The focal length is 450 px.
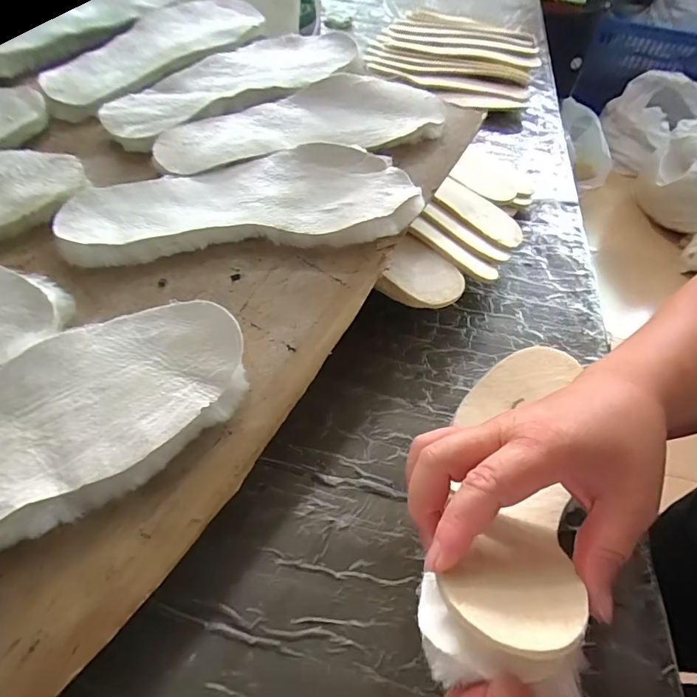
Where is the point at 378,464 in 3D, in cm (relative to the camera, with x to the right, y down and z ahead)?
(2.2, 8.5, 32.9)

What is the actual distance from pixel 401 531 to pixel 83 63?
493 mm

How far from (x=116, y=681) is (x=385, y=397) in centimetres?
24.3

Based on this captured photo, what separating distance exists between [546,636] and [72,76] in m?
0.53

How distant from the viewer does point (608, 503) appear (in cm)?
20.5

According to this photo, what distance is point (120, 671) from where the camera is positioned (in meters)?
0.24

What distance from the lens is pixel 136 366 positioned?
0.26m

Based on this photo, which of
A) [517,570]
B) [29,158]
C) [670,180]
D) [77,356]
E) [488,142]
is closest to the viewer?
[517,570]

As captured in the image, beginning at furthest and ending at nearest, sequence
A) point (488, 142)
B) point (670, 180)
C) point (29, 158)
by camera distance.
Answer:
point (670, 180), point (488, 142), point (29, 158)

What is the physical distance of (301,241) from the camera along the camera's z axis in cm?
34.2

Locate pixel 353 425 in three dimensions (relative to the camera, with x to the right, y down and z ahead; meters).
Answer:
(0.004, 0.060, 0.350)

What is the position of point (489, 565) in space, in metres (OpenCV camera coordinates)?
(0.064, 0.098, 0.202)

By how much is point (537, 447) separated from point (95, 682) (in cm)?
25.3

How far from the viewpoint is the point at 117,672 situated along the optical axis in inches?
9.31

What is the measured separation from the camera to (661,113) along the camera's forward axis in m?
2.18

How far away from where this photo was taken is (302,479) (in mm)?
317

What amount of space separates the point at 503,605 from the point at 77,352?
257mm

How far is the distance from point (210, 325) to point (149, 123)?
0.22 meters

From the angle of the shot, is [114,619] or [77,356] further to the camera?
[77,356]

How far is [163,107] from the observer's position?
0.39 metres

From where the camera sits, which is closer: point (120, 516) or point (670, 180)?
point (120, 516)

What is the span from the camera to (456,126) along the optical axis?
17.76 inches

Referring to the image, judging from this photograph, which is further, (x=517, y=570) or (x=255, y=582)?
(x=255, y=582)
